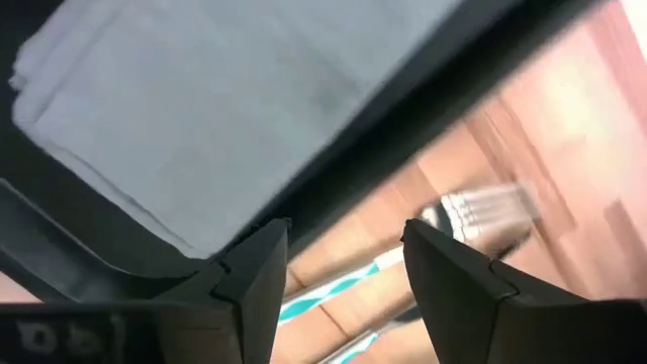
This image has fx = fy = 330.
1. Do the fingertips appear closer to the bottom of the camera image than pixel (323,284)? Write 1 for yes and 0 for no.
0
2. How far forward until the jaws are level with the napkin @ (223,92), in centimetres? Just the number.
6.5
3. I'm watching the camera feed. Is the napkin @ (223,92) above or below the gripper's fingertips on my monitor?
above
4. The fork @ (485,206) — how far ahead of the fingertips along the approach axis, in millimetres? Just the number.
82
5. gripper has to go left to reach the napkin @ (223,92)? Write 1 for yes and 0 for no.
1
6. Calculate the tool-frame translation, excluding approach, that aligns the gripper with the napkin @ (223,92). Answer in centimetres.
left by 5.7, then up by 4.0
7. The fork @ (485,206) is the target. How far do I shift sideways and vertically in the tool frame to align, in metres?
right by 0.087, then down by 0.028
